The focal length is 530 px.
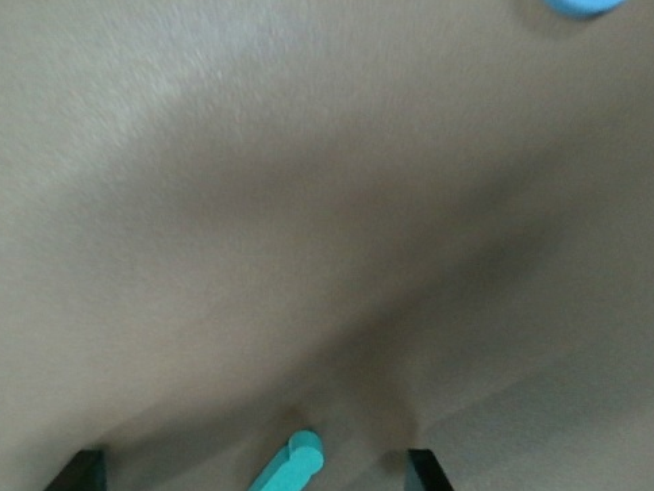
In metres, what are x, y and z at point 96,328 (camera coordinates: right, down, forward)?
(-0.060, 0.022, 0.132)

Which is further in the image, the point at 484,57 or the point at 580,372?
the point at 580,372

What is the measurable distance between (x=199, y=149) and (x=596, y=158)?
0.323ft

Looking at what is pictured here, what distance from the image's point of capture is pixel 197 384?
5.45 inches

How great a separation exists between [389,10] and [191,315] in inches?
3.49

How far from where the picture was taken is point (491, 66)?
12.9cm

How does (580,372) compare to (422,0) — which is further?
(580,372)

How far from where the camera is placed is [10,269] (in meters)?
0.13

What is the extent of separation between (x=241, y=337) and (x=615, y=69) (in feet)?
0.37

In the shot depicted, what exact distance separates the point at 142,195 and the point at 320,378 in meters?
0.07

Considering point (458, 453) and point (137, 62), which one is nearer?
point (137, 62)

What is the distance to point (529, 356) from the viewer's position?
5.73 inches

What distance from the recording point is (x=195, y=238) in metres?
0.13

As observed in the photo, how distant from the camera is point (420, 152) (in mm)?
131

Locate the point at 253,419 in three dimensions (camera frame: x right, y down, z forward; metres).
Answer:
(-0.020, 0.048, 0.142)

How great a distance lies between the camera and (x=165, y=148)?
4.91 inches

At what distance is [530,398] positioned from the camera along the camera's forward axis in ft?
0.49

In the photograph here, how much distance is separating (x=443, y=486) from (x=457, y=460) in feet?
0.08

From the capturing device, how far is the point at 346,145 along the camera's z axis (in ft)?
0.42

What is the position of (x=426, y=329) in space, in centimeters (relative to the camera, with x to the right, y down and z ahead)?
(2.6, 2.2, 14.1)

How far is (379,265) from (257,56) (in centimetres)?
5.9
